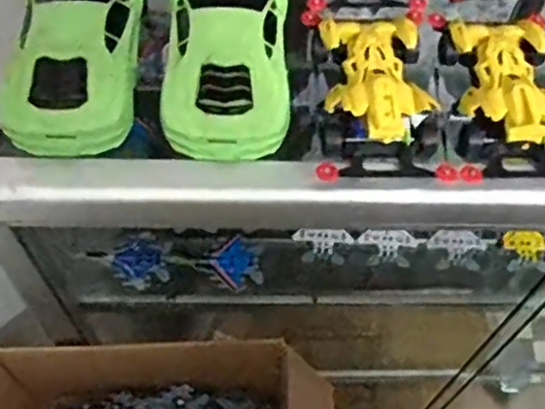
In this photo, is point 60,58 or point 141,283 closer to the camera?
point 60,58

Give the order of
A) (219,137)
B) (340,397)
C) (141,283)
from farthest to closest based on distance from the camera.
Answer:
(340,397) > (141,283) > (219,137)

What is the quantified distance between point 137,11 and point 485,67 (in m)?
0.24

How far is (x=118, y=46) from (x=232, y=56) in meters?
0.07

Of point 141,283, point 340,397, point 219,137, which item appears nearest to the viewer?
point 219,137

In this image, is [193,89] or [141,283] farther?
[141,283]

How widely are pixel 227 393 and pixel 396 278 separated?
22.6 centimetres

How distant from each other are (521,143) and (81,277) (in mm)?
418

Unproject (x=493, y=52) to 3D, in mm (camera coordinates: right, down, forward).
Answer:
(150, -103, 445)

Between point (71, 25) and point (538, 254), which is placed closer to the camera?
point (71, 25)

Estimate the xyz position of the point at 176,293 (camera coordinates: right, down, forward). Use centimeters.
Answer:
(-9.2, 8.6, 64.3)

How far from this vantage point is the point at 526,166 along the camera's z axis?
417 mm

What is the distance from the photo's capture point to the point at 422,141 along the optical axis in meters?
0.42

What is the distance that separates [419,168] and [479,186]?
3.9 centimetres

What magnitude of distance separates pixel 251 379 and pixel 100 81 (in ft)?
1.37

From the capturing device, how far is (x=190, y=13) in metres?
0.44

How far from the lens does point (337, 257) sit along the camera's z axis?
651mm

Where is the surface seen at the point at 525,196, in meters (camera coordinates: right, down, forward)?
(0.161, -0.005, 0.417)

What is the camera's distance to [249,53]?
16.57 inches

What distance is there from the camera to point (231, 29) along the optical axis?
1.410 feet

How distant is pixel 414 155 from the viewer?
16.45 inches

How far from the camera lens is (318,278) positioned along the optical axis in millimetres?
652

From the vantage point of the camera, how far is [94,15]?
43.2 cm
